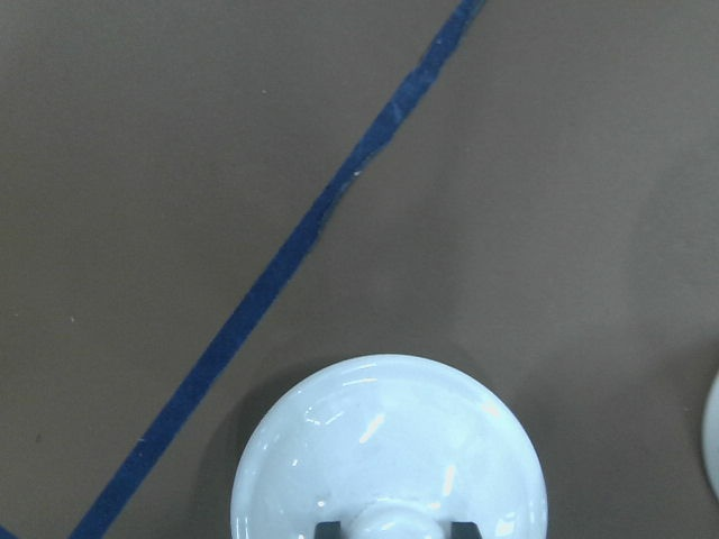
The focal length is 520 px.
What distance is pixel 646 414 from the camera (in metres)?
0.226

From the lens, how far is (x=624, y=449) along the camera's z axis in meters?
0.224
